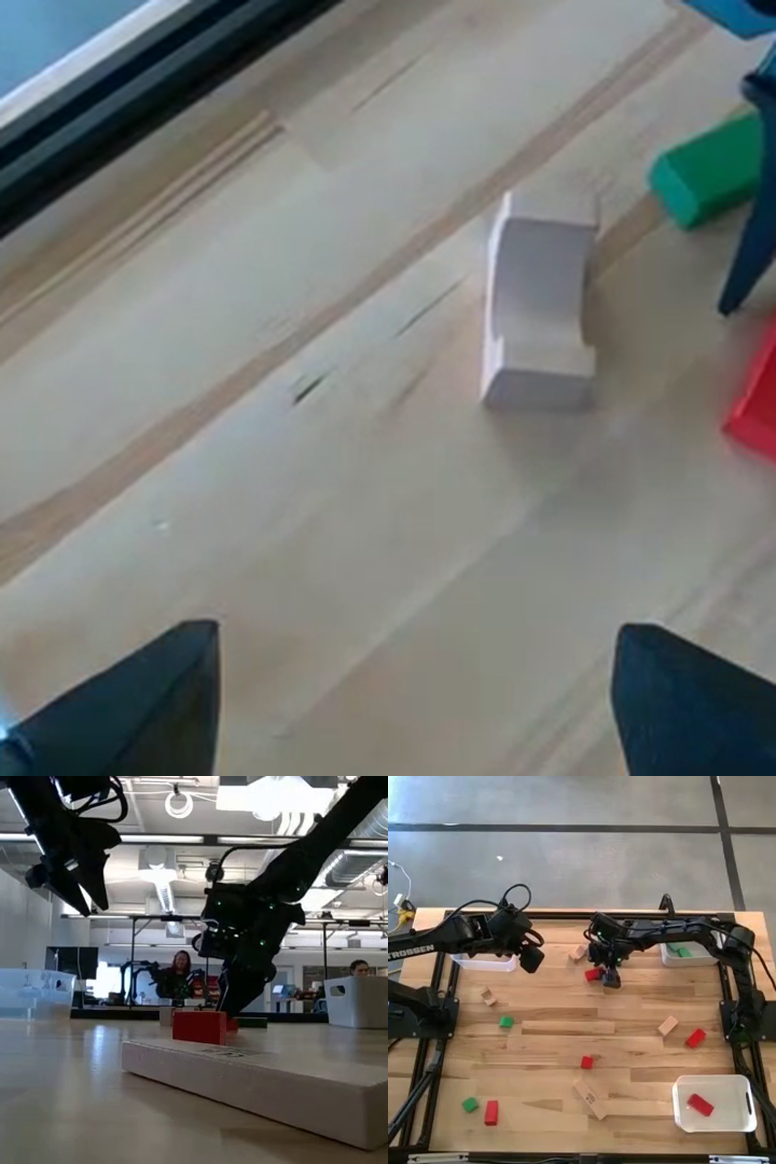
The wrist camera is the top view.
* **breadth of the tan arch block at <539, 300>:** 3.2 cm
* **longest extent of the tan arch block at <539, 300>:** 7.2 cm
